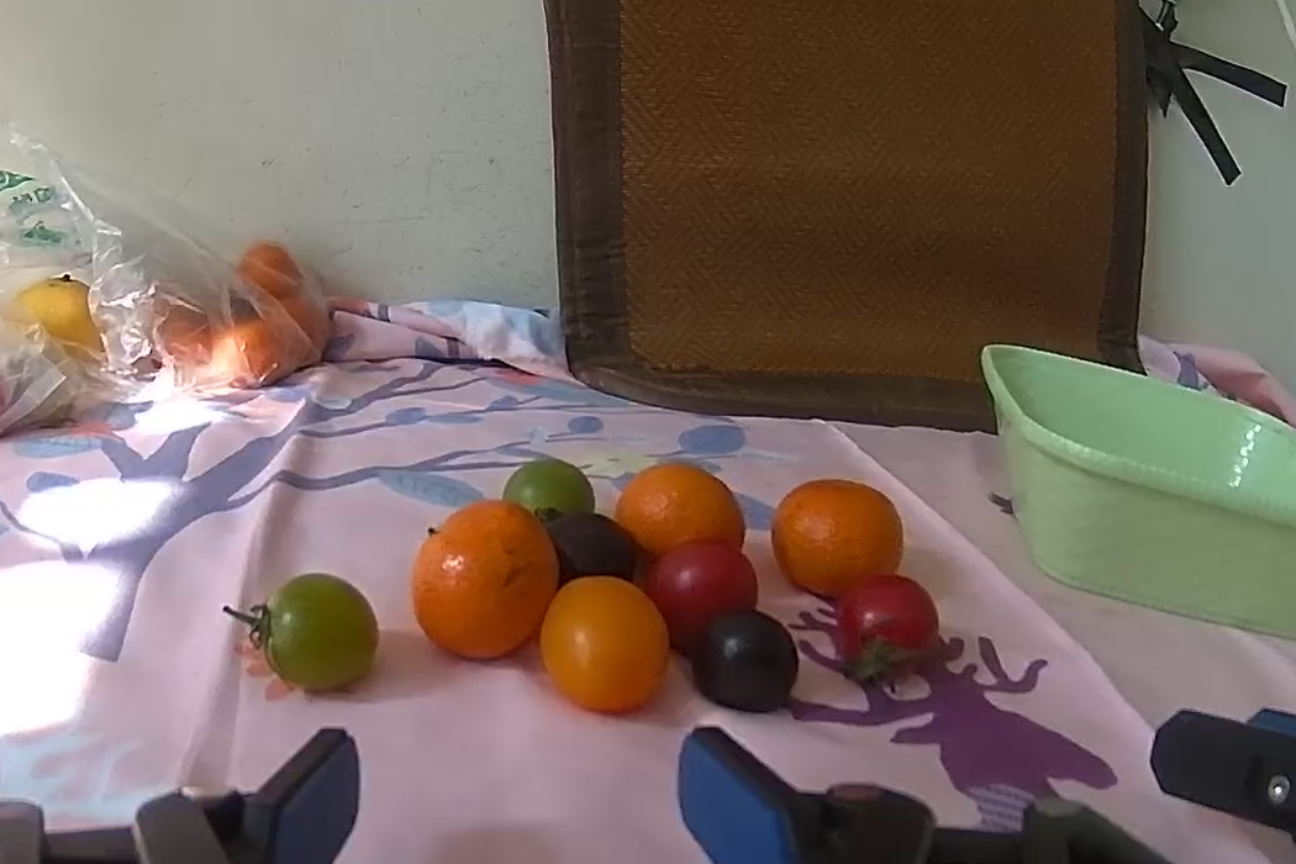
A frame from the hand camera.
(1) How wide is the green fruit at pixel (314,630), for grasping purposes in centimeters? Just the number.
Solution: 2.7
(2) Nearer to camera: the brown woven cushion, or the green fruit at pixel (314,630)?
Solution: green fruit
